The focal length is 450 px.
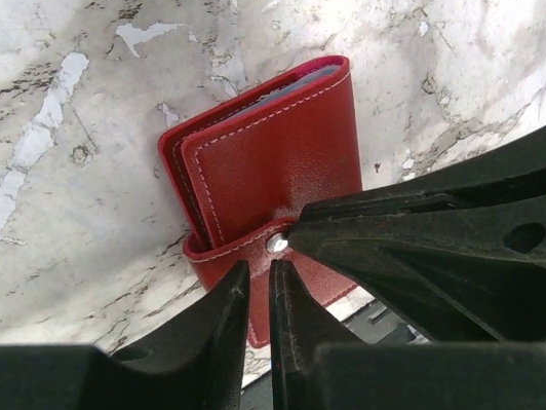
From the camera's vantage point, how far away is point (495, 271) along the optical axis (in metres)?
0.13

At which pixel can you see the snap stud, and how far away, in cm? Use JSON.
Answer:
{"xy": [277, 241], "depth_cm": 16.3}

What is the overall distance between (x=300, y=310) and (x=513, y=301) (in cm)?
7.3

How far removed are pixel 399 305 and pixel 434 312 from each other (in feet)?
0.04

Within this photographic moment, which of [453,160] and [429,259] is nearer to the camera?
[429,259]

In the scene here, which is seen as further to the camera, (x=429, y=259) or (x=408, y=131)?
(x=408, y=131)

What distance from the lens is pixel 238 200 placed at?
151 millimetres

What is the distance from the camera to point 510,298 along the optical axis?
0.423 ft

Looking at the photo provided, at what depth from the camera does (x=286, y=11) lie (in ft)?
0.51

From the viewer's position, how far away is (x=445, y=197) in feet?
0.42

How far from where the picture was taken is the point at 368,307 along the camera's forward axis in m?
0.27

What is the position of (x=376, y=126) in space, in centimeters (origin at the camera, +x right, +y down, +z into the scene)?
(4.8, -3.6, 20.7)

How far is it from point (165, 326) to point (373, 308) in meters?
0.21

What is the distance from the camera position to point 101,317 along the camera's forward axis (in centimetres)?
16.1

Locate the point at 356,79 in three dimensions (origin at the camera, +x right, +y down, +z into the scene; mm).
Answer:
(35, -53, 188)

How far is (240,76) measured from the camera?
15.5 centimetres

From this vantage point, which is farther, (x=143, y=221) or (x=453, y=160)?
(x=453, y=160)

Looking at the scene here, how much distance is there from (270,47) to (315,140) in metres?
0.04
